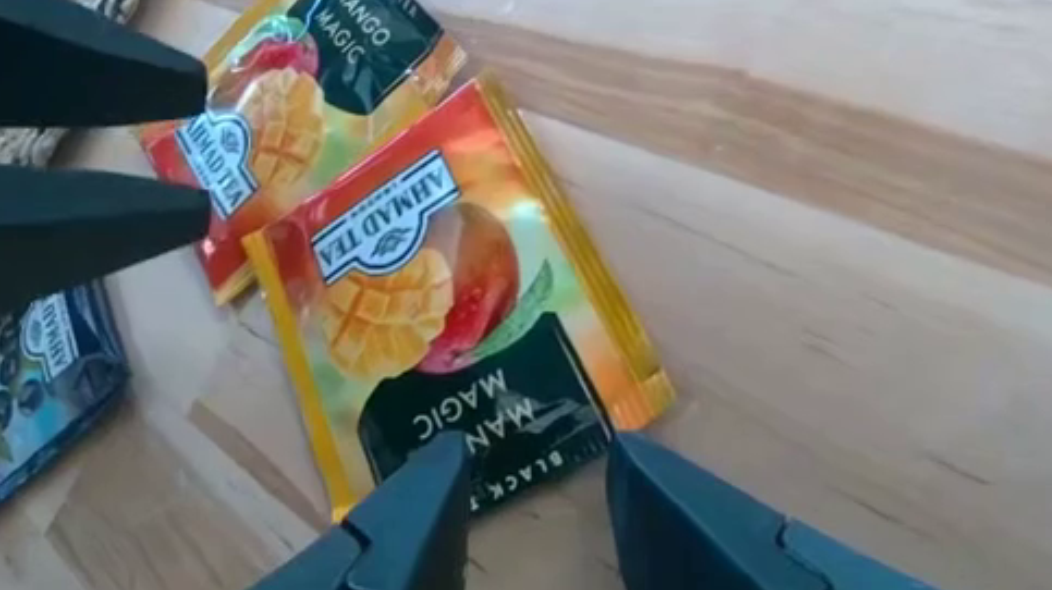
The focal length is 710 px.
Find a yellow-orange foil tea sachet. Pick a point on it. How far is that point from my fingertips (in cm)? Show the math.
Where the fingertips would meet: at (551, 462), depth: about 10.9 cm
Yellow-orange foil tea sachet: at (458, 325), depth: about 12.4 cm
Ahead = object depth - fingertip depth = 12.4 - 10.9 = 1.5 cm
Right of the fingertips: about -1.5 cm
Down from the fingertips: about -2.2 cm
Straight-line distance = sqrt(ahead^2 + right^2 + down^2) = sqrt(1.5^2 + (-1.5)^2 + (-2.2)^2) = 3.1 cm
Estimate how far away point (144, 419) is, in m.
0.154
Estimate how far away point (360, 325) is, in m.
0.133
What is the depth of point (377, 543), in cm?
6.9
